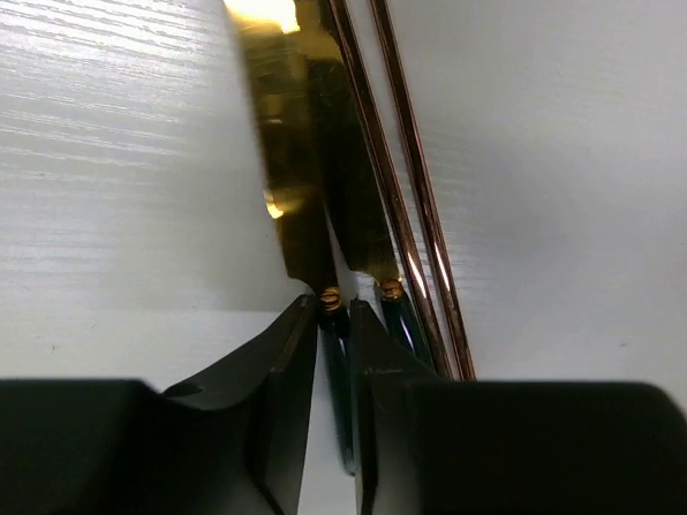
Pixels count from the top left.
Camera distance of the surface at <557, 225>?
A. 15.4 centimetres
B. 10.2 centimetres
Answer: A.
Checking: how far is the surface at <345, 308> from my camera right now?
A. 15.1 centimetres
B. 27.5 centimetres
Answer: A.
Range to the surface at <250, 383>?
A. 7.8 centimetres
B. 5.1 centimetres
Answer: A.
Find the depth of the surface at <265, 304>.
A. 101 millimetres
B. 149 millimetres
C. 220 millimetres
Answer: B.
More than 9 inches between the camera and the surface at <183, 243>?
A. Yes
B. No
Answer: B.
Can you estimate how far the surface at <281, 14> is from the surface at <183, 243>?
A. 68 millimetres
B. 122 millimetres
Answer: A.
